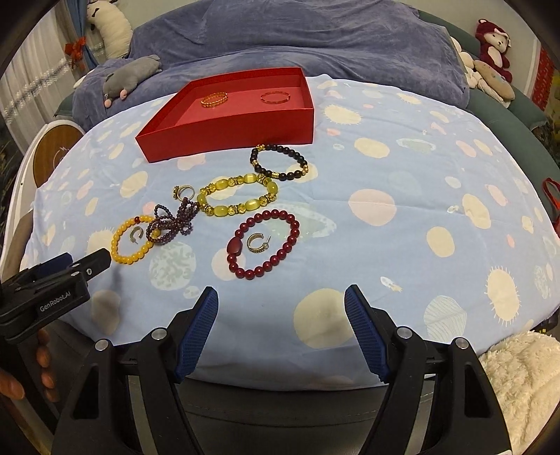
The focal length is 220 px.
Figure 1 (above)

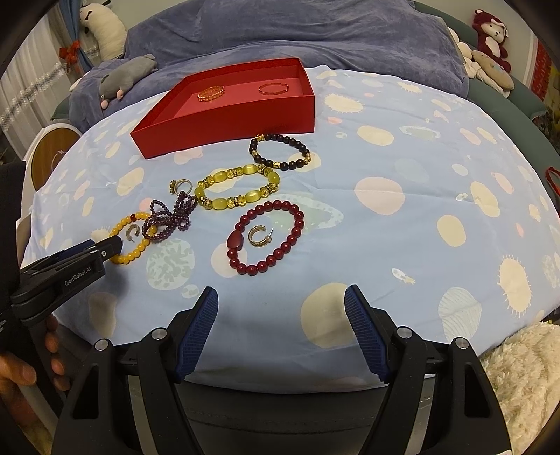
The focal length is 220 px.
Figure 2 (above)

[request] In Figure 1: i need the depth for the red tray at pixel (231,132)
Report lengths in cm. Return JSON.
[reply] {"answer_cm": 23.7}
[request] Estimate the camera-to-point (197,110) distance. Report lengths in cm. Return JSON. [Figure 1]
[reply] {"answer_cm": 35.3}
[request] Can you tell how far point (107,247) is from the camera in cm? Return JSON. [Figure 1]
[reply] {"answer_cm": 19.3}
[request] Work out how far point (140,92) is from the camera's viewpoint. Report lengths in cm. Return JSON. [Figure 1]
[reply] {"answer_cm": 76.4}
